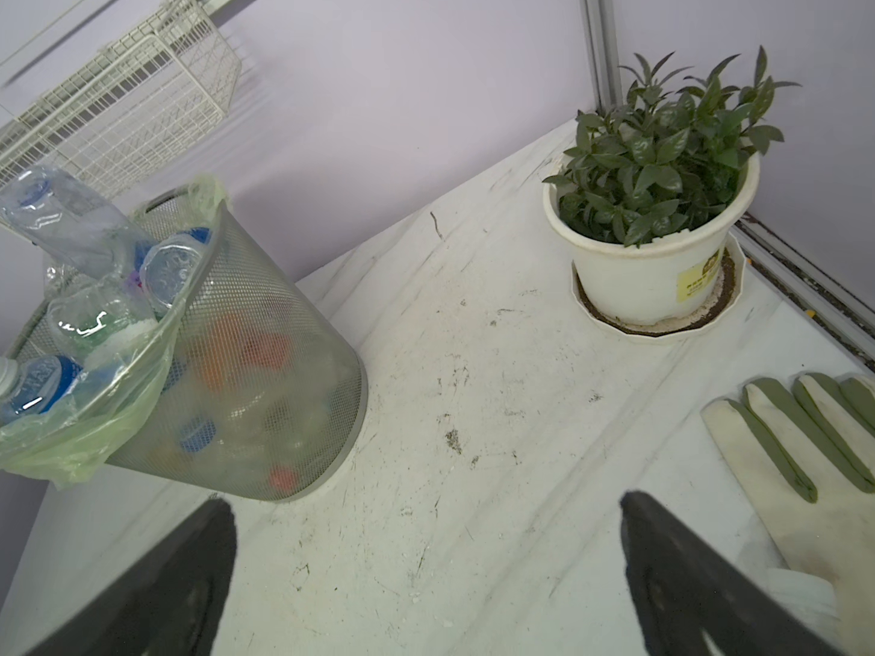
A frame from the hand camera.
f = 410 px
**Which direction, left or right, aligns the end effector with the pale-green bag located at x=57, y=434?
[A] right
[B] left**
[B] left

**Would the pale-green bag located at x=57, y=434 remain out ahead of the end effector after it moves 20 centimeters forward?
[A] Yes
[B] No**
[B] No

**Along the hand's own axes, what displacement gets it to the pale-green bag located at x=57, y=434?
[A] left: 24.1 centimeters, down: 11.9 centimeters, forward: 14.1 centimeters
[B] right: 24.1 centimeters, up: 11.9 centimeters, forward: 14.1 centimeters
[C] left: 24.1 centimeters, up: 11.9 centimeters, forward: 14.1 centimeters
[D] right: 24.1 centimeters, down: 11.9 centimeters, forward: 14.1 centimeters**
[A] left: 24.1 centimeters, down: 11.9 centimeters, forward: 14.1 centimeters

